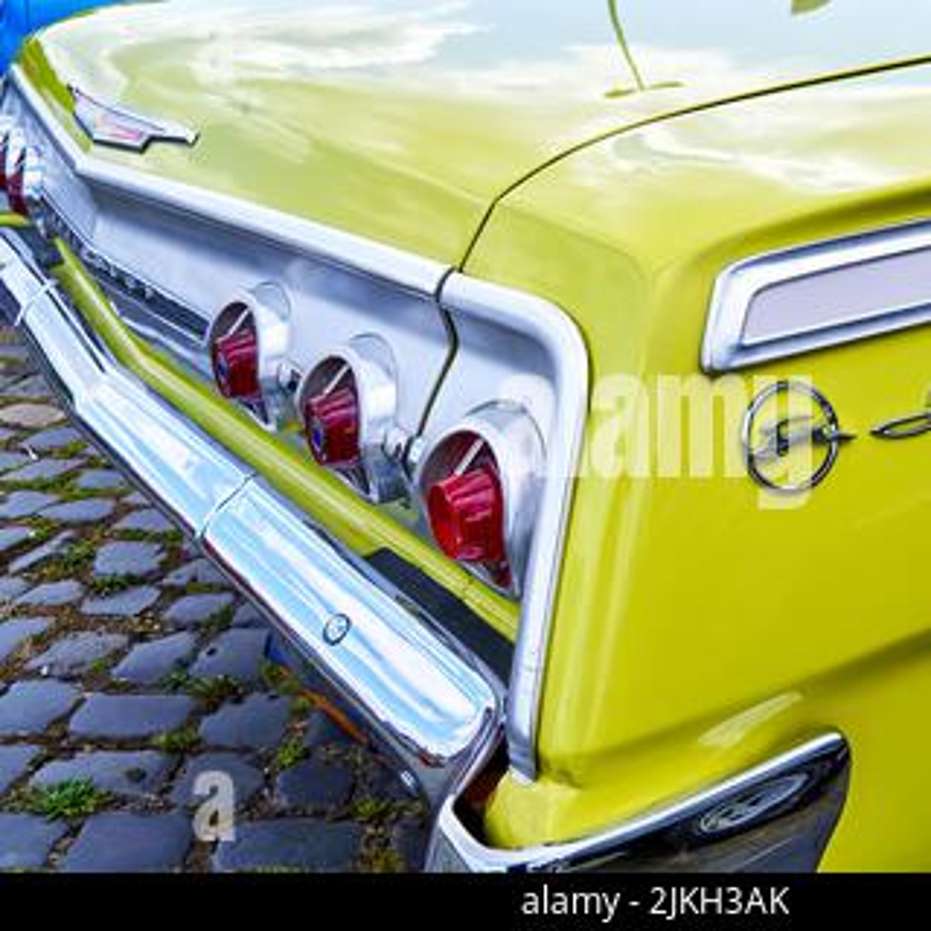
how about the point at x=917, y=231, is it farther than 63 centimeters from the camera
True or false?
true
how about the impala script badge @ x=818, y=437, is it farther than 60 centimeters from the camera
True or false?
true
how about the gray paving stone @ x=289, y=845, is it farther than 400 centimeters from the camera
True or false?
false
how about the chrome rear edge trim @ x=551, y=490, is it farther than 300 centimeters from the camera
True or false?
false
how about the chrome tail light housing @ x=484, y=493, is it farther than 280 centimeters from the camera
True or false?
false
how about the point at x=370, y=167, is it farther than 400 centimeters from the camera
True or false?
false
